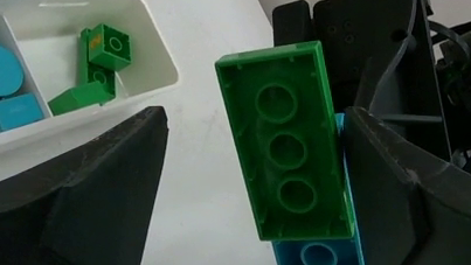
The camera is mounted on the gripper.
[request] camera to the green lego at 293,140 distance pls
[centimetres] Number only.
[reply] 14.2
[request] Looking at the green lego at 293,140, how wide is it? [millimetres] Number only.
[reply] 32
